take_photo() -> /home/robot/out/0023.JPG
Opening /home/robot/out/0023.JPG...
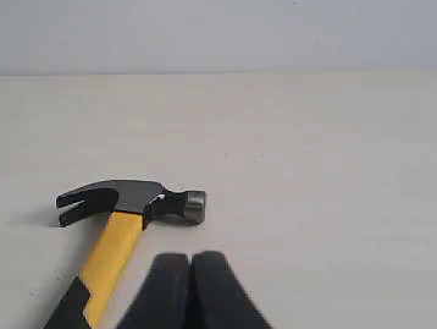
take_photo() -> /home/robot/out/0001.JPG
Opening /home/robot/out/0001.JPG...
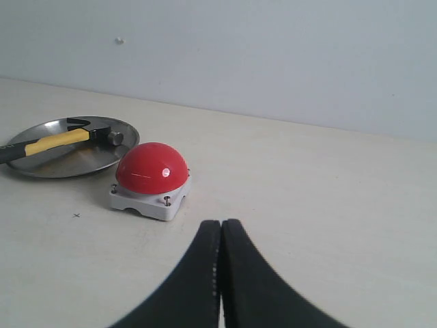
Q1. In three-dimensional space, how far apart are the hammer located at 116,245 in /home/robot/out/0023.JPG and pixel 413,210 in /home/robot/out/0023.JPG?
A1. Pixel 413,210 in /home/robot/out/0023.JPG lies at a distance from the hammer located at 116,245 in /home/robot/out/0023.JPG of about 23.1 centimeters.

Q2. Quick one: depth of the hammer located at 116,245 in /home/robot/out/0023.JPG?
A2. Seen from the camera, the hammer located at 116,245 in /home/robot/out/0023.JPG lies at a depth of 40.3 centimeters.

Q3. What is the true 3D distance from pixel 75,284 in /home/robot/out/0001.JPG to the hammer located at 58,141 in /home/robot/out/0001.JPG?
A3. The Euclidean distance from pixel 75,284 in /home/robot/out/0001.JPG to the hammer located at 58,141 in /home/robot/out/0001.JPG measures 25.4 centimeters.

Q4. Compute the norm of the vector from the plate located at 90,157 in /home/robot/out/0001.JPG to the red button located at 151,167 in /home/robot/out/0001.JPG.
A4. The segment joining the plate located at 90,157 in /home/robot/out/0001.JPG and the red button located at 151,167 in /home/robot/out/0001.JPG has a length of 20.0 centimeters.

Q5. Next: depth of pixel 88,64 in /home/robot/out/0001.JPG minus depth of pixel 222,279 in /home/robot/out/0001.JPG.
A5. The camera's distance to pixel 88,64 in /home/robot/out/0001.JPG is greater than its distance to pixel 222,279 in /home/robot/out/0001.JPG by 67.7 centimeters.

